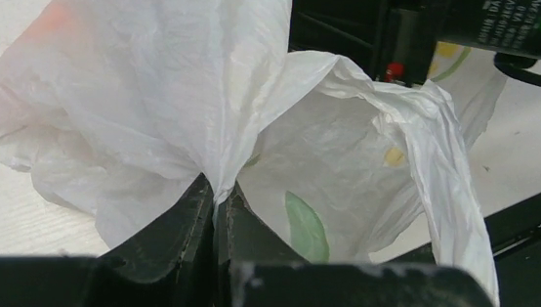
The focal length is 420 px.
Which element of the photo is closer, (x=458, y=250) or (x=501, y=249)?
(x=458, y=250)

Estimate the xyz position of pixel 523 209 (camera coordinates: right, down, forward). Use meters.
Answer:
(0.228, 0.050, 0.403)

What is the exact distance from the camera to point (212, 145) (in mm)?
134

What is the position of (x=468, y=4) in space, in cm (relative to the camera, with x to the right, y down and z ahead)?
(7.7, -5.9, 17.0)

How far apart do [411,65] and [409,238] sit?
220 mm

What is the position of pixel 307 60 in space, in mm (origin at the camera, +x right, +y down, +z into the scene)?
(12, -32, 145)

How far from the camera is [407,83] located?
0.199m

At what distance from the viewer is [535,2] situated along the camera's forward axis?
0.163 meters

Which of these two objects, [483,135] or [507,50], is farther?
[483,135]

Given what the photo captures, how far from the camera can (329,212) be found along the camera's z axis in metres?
0.263

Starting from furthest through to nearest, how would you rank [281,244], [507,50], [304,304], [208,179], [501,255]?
[501,255] → [507,50] → [208,179] → [281,244] → [304,304]

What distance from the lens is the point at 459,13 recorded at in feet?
0.571

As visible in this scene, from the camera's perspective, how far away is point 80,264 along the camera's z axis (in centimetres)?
3.2

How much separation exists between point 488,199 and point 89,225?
0.344m

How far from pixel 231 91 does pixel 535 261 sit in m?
0.368

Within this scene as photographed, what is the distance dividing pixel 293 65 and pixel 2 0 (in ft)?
1.053

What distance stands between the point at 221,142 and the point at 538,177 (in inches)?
15.14

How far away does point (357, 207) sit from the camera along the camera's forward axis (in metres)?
0.264

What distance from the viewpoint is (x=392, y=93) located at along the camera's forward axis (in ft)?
0.511

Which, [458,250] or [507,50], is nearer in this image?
[458,250]

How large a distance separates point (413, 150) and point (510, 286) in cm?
29.8

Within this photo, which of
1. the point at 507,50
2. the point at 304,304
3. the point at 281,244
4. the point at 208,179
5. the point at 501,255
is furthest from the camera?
the point at 501,255

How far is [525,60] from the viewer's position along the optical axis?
19.7cm
